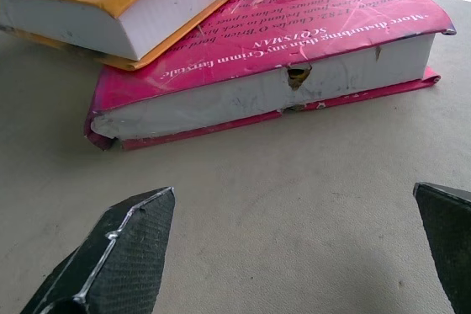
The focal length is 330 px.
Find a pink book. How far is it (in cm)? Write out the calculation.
Location: (293, 45)
Edges: (100, 76), (436, 5)
Span in the image = √((436 − 100)² + (76 − 5)²) = 343 px
Actual span ≈ 15.8 cm
Depth = focal length × actual span / span in the image = 330 × 15.8 / 343 = 15.2 cm
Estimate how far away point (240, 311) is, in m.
0.103
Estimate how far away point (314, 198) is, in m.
0.127
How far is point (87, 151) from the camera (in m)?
0.157
